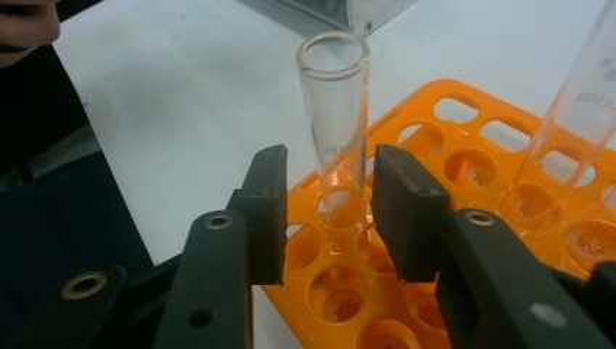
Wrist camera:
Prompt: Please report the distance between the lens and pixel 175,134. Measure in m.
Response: 0.238 metres

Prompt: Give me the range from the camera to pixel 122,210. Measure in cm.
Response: 28.6 centimetres

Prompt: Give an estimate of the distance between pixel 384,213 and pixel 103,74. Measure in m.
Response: 0.333 metres

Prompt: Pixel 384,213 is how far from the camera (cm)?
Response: 8.8 centimetres

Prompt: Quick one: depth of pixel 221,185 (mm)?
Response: 200 millimetres

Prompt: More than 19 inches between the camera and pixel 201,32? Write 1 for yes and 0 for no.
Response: 0

